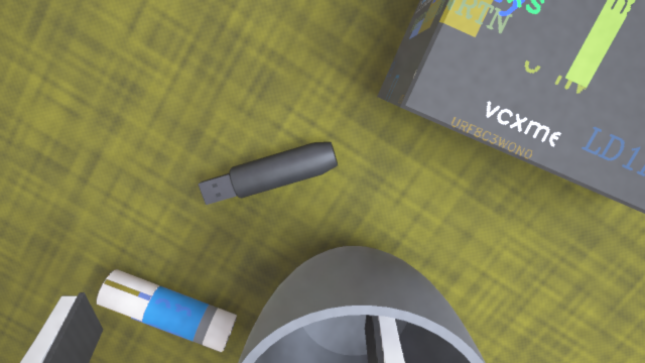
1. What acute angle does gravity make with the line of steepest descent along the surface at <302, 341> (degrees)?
about 23 degrees
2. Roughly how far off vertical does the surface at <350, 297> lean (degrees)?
about 0 degrees
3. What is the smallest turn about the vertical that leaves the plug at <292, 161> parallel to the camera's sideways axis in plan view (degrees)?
about 17 degrees
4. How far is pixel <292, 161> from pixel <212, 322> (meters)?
about 0.068m
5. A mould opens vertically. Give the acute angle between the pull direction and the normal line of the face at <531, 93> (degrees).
about 0 degrees
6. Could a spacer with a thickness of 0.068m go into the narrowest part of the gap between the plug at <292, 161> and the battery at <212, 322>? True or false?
false
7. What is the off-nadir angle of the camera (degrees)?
about 13 degrees
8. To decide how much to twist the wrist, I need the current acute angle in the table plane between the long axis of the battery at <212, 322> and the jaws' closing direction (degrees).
about 22 degrees
